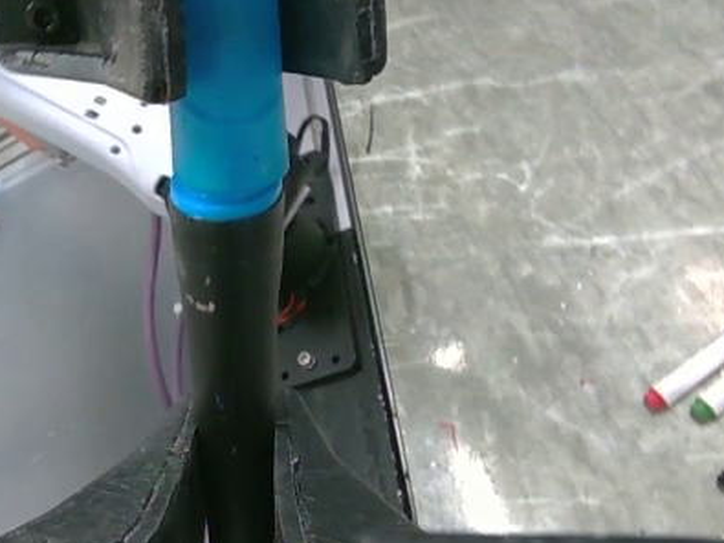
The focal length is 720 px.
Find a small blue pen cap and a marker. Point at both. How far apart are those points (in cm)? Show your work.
Small blue pen cap: at (230, 149), depth ≈ 8.4 cm
Marker: at (686, 373), depth ≈ 38.4 cm
Difference in the image plane ≈ 23.5 cm
Depth difference = 38.4 - 8.4 = 30.0 cm
Straight-line distance = sqrt(difference in the image plane^2 + depth difference^2) = sqrt(23.5^2 + 30.0^2) = 38.1 cm
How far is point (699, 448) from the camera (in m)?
0.38
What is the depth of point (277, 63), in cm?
8.5
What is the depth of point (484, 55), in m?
0.55
